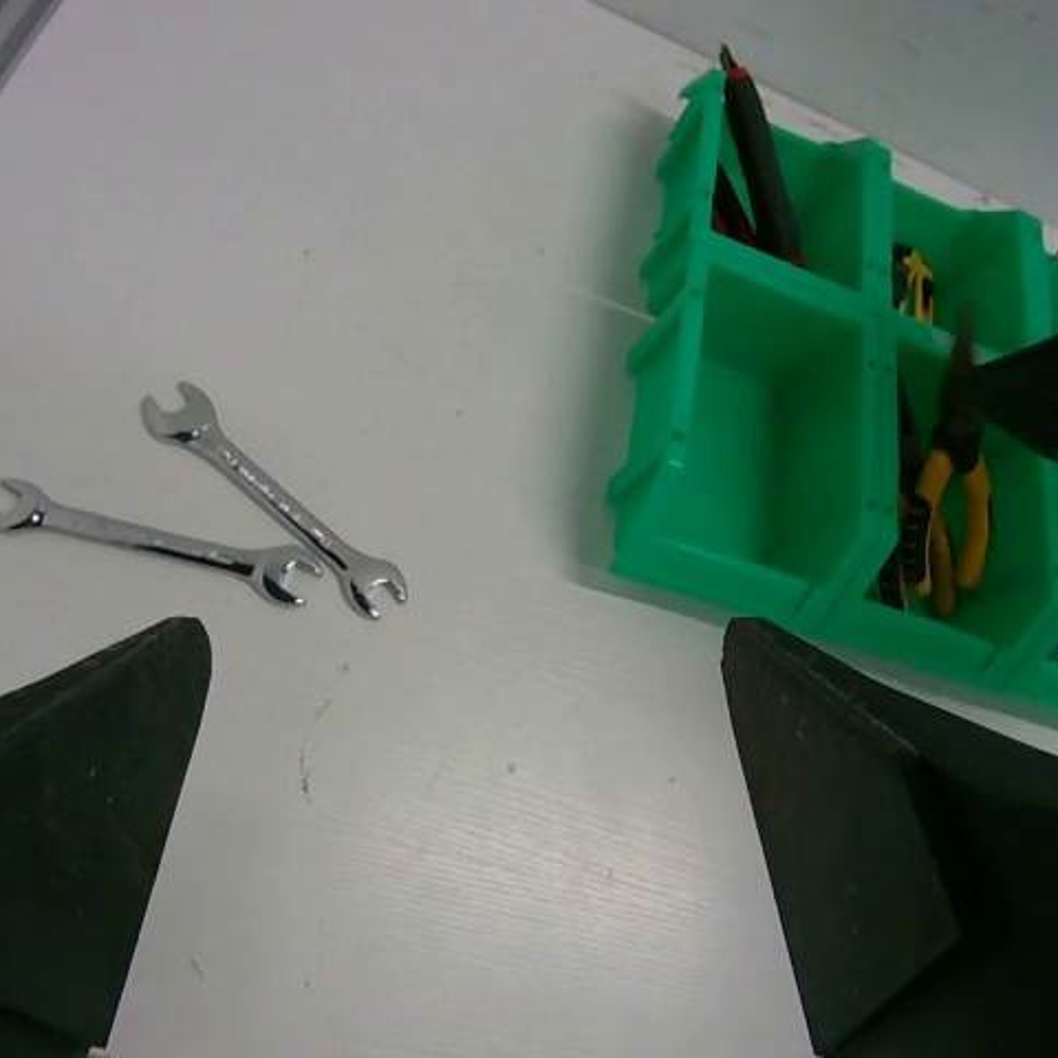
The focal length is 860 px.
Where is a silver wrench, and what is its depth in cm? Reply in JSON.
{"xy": [190, 428], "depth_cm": 41.1}
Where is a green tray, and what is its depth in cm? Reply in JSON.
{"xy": [752, 494], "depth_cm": 50.5}
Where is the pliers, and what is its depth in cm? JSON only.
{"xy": [955, 457], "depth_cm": 47.7}
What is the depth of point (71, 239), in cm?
43.1
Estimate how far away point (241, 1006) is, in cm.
33.9
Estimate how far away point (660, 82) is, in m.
0.612
